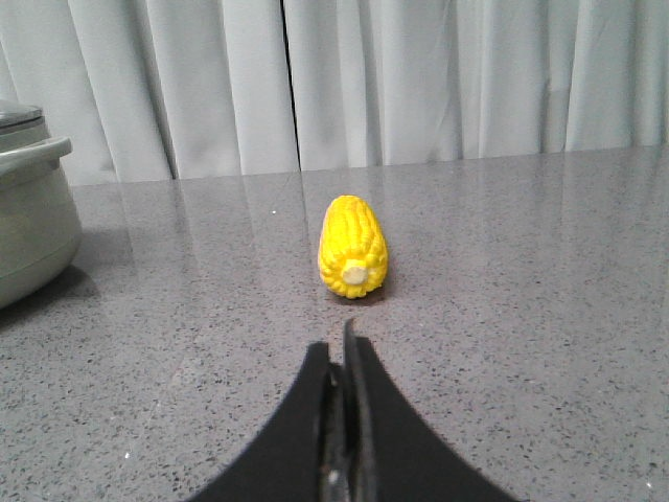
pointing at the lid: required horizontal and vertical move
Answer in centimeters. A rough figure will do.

left 25, up 2

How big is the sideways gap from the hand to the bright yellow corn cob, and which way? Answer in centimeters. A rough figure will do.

right 1

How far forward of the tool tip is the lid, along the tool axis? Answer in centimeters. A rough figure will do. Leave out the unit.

31

